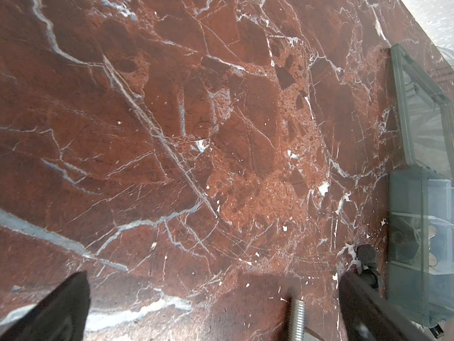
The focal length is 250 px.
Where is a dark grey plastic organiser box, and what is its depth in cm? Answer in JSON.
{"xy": [447, 217], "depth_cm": 37.6}
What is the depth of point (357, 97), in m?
0.356
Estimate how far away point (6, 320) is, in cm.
12.9
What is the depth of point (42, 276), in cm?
13.9
